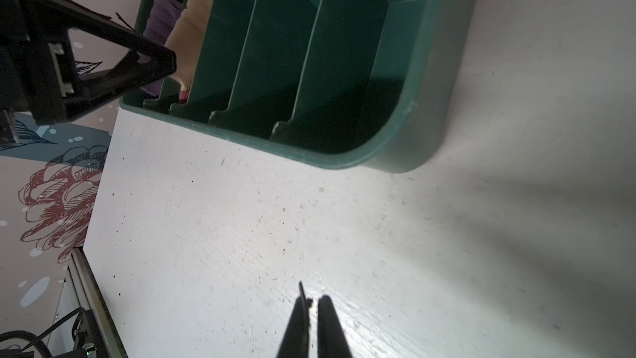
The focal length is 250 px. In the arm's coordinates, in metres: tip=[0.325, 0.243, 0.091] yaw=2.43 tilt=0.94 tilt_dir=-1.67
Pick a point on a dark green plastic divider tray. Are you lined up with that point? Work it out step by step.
Dark green plastic divider tray: at (325, 78)
Spot straight below the gripper: (385, 279)
Offset right in the image ≈ -0.005 m
Offset up in the image ≈ 0.104 m
Image right, in the arm's axes = (cos(yaw), sin(yaw)) = (cos(2.43), sin(2.43)) = (-0.757, 0.653)
Image up, in the arm's axes = (-sin(yaw), cos(yaw)) = (-0.653, -0.757)
Move = offset right × image right + offset up × image up = -0.005 × (-0.757, 0.653) + 0.104 × (-0.653, -0.757) = (-0.064, -0.082) m
Goal = tip + move = (0.325, 0.243) + (-0.064, -0.082) = (0.261, 0.161) m
Length of the move = √((-0.064)² + (-0.082)²) = 0.104 m
Lined up (within 0.02 m)? 0.104 ≥ 0.02, so no
